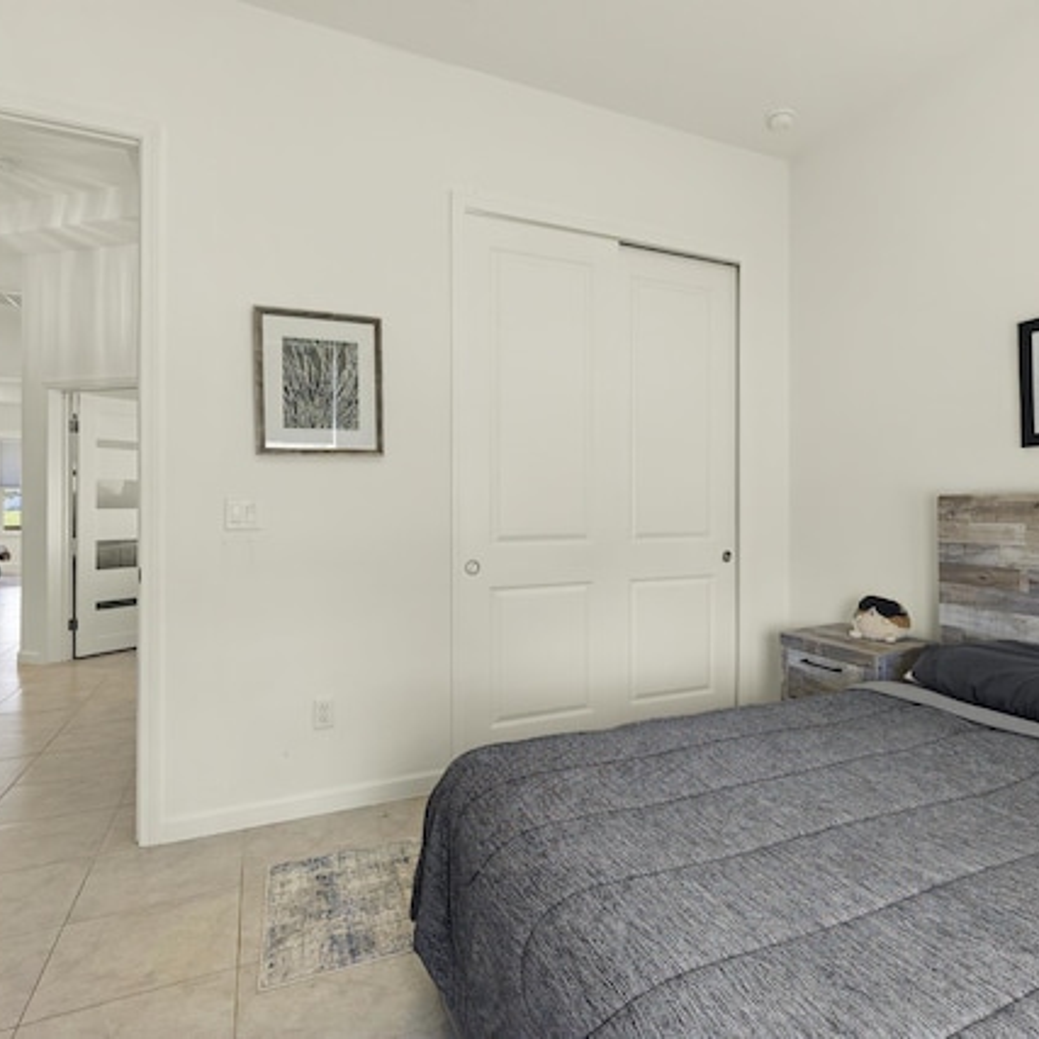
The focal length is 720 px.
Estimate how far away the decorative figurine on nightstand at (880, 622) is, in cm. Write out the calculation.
Edge pixels: (849, 622), (911, 622)
Actual size: about 24.1 cm
Apparent size = 911 - 849 = 62 px
Depth = focal length * actual size / apparent size = 720 * 24.1 / 62 = 279.9 cm
